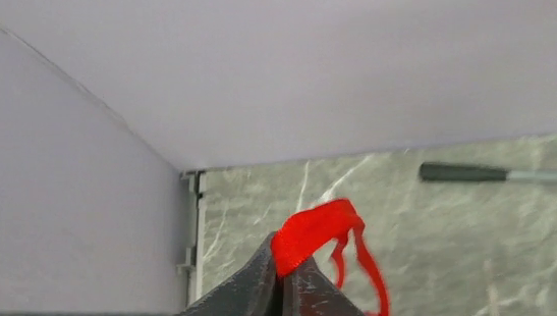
camera depth of the spot at column 97, row 94: 37.6 centimetres
the spot at column 97, row 94 → the spot at column 346, row 256 length: 26.6 centimetres
camera-to-spot at column 222, row 16 distance: 28.9 centimetres
larger camera distance the spot at column 234, row 297 or the spot at column 346, row 256: The spot at column 346, row 256
the spot at column 244, row 229 farther than the spot at column 213, row 302 by: 37.5 centimetres
depth reading for the spot at column 365, row 140: 44.3 centimetres
